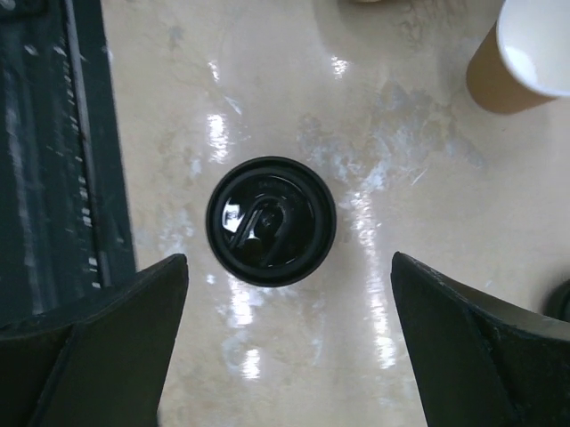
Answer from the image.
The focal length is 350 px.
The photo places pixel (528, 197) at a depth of 12.3 in.
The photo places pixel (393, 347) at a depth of 12.6 in.
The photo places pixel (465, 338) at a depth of 3.4 in.
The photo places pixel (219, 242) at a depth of 9.0 in.
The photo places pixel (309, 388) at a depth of 12.8 in.
